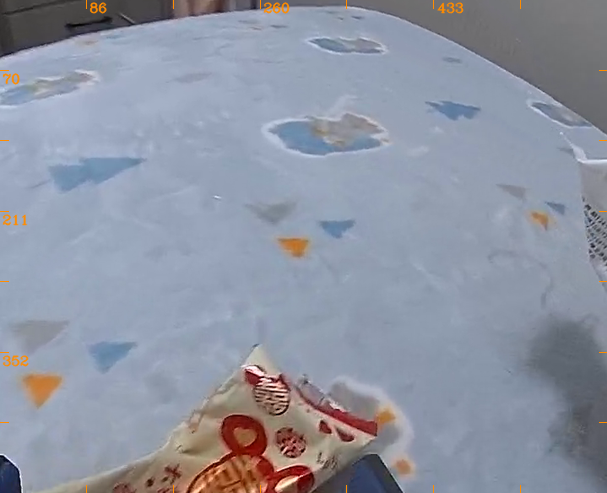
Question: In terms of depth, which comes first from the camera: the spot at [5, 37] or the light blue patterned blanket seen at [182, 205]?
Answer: the light blue patterned blanket seen at [182, 205]

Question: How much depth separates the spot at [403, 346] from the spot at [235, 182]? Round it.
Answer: 0.07 m

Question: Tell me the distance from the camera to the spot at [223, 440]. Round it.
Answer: 0.14 m

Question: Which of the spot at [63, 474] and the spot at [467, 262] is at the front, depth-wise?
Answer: the spot at [63, 474]

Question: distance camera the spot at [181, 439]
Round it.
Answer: 0.14 m

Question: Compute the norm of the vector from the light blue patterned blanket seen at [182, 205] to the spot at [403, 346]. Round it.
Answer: 0.13 m

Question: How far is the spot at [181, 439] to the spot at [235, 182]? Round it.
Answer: 0.17 m

